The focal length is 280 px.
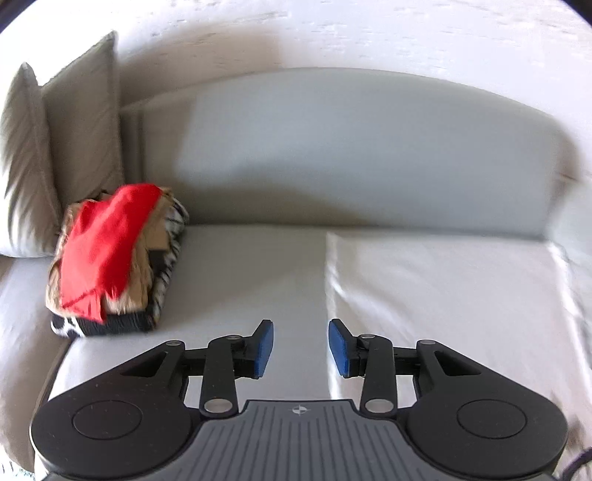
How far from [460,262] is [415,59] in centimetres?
37.7

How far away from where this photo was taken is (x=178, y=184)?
0.489m

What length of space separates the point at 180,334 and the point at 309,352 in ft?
0.561

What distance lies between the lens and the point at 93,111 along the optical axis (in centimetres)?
38.7

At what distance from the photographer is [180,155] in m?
0.465

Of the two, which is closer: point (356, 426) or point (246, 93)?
point (356, 426)

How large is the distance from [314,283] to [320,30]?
45.0cm

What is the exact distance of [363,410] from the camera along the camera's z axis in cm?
5.9

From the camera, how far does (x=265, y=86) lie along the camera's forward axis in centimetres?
39.3

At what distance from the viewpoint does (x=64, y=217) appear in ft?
1.219

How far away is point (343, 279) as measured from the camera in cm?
37.4

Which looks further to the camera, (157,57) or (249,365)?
(157,57)

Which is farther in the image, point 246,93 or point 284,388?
point 246,93

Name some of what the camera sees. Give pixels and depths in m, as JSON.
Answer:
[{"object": "sofa", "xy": [241, 266], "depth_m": 0.410}, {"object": "white cloth", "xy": [444, 281], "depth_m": 0.355}]

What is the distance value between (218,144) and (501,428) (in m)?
0.508

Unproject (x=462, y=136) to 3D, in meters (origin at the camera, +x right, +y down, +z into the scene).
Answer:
(0.264, -0.201, 0.367)

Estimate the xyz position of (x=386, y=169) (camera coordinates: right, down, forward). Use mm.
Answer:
(136, -144, 417)

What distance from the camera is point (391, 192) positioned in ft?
1.421
